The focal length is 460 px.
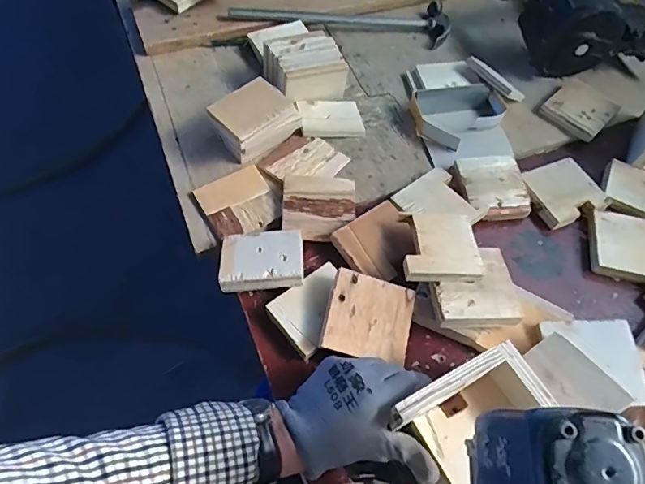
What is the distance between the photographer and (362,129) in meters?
0.659

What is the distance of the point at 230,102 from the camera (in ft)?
1.928

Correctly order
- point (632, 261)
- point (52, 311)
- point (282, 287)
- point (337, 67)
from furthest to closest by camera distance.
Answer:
point (52, 311) → point (337, 67) → point (632, 261) → point (282, 287)

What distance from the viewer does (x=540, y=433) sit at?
24.1 centimetres

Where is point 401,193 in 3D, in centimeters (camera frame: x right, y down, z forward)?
(10.2, -6.2, 59.9)

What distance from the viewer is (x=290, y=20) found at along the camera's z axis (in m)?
0.725

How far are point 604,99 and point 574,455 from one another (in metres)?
0.638

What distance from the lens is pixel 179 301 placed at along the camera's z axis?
1.276m

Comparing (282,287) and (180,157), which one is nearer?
(282,287)

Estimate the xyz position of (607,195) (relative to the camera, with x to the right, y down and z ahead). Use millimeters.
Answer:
(377, -62, 613)

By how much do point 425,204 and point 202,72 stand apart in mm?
390

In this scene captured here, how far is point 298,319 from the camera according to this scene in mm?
496

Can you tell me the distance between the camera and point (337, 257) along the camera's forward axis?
21.21 inches

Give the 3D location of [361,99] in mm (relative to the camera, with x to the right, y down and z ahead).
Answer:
(58, -213, 693)

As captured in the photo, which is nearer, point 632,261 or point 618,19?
point 632,261

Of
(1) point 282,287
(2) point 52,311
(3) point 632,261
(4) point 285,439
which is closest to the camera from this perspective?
(4) point 285,439

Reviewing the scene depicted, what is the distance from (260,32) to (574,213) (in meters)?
0.517

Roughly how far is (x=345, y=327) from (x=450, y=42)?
547mm

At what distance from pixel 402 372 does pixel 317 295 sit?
128mm

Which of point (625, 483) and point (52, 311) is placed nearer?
point (625, 483)

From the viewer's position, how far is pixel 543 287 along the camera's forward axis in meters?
0.552

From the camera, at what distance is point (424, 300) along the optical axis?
515 mm

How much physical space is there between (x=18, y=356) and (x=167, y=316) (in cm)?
34.4
